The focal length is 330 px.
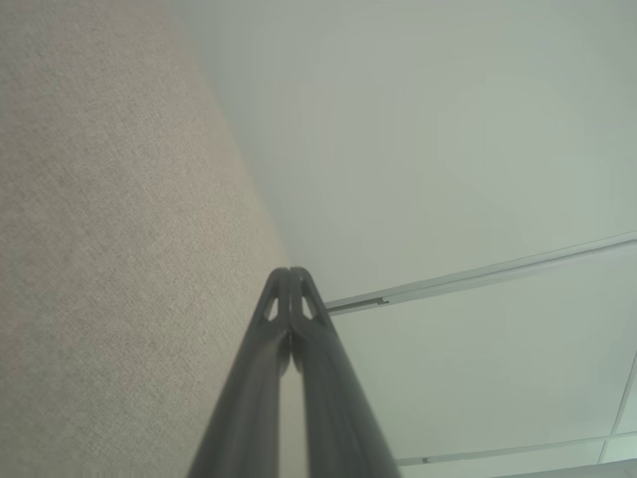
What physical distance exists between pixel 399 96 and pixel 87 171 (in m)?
0.687

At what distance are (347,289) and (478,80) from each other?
62.9cm

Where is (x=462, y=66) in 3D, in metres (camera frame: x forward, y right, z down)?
(0.689, 0.294, -0.351)

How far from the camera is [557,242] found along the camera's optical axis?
880 millimetres

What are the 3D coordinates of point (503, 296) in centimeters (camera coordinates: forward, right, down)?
(97.7, 54.3, 16.9)

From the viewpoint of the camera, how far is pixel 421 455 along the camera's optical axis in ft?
4.838

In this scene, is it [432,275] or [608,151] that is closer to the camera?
[608,151]

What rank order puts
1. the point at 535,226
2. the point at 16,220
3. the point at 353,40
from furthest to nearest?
the point at 535,226 → the point at 353,40 → the point at 16,220

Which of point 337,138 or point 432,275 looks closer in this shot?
point 337,138

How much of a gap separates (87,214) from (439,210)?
82.0 cm

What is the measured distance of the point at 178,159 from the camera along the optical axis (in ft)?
0.936

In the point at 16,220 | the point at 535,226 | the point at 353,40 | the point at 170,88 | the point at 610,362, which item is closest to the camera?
the point at 16,220

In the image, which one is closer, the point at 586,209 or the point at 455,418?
the point at 586,209

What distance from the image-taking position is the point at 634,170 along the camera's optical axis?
75.4 cm

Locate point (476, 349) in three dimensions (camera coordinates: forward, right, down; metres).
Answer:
(1.098, 0.529, 0.370)

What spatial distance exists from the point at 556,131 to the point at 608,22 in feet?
0.672

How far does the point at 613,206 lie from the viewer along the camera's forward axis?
0.810 meters

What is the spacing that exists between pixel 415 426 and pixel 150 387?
4.779 feet

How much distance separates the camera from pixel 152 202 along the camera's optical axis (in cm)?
23.3

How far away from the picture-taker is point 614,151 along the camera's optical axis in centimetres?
73.9

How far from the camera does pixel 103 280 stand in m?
0.178

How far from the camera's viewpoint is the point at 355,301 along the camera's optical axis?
104.5 centimetres

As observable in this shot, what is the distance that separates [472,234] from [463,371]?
1.836 feet
